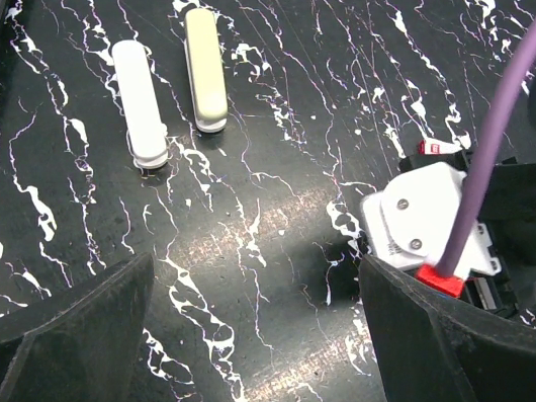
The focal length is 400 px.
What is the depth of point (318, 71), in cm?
42.2
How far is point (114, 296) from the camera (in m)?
0.112
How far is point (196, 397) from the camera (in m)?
0.327
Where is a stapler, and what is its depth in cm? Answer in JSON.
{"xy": [139, 102], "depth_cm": 33.3}
